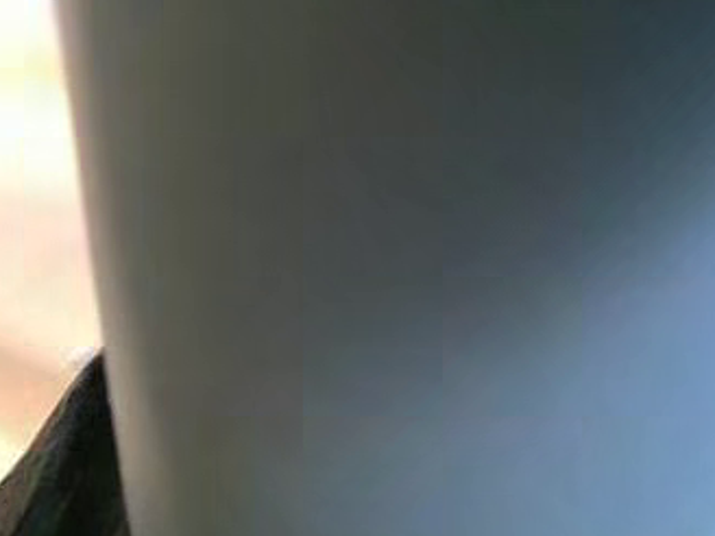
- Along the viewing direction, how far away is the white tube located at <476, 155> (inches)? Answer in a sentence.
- The depth is 2.0 in.
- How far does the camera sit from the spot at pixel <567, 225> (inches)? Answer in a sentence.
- The depth is 2.0 in.
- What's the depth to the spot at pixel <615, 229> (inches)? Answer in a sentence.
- It's roughly 2.0 in from the lens.
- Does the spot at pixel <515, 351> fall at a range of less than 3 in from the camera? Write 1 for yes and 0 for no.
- 1
